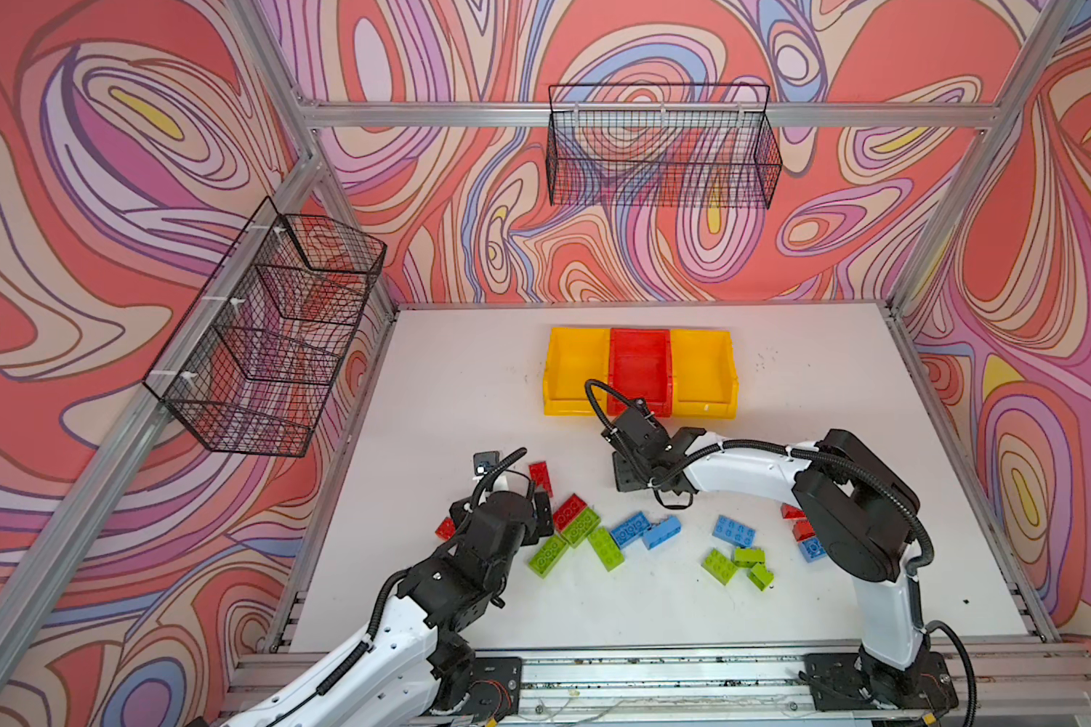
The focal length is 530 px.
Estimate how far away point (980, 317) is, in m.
1.004
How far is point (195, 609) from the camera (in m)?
0.695
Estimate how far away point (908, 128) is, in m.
0.983
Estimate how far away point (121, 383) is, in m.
0.605
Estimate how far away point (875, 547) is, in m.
0.502
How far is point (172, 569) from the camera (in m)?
0.667
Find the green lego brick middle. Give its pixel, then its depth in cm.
(609, 553), 85.9 cm
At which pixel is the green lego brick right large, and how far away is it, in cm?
(723, 568), 84.0 cm
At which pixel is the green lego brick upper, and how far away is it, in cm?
(582, 524), 88.3 cm
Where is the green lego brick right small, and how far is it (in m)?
(753, 557), 0.851 m
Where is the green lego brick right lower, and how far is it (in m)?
(762, 577), 0.825 m
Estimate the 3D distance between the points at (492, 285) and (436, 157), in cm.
31.8
